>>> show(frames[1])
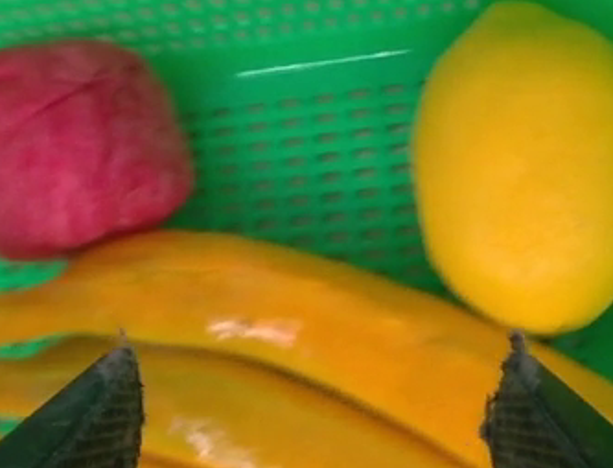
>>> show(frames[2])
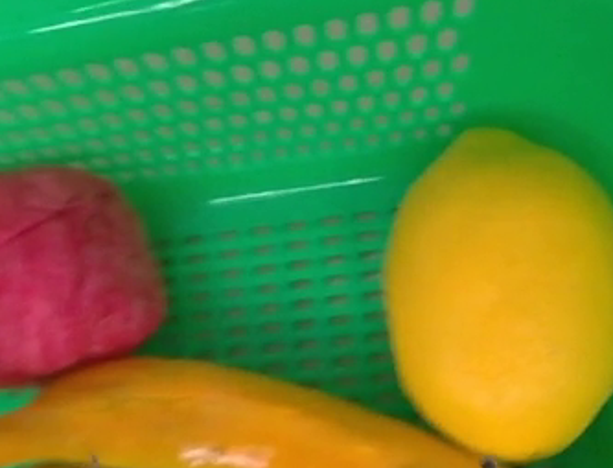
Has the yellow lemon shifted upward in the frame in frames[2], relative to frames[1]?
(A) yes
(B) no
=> (B) no
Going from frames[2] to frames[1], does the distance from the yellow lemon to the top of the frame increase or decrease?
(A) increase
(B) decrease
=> (B) decrease
